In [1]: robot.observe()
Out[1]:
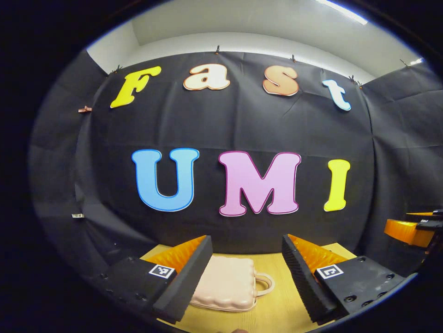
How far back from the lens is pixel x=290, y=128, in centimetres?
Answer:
61.8 cm
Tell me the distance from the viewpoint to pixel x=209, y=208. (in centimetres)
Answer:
62.8 cm
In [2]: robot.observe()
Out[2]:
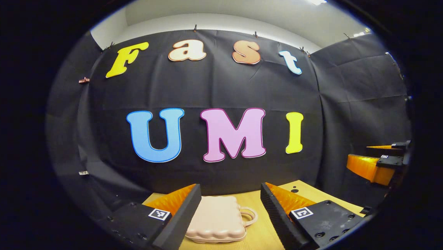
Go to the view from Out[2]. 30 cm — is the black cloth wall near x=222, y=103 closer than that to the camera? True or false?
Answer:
false
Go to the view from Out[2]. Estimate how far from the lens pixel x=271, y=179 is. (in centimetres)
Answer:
69.4 cm
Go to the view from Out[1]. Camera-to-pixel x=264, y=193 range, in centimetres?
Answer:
60.7 cm
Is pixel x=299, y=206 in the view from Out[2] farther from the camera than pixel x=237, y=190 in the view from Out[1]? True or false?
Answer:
false
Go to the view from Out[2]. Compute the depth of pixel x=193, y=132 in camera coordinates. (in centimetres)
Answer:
62.7 cm
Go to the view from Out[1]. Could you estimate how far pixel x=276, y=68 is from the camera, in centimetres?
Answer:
64.0 cm
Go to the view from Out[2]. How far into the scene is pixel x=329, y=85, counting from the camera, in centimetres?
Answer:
70.4 cm
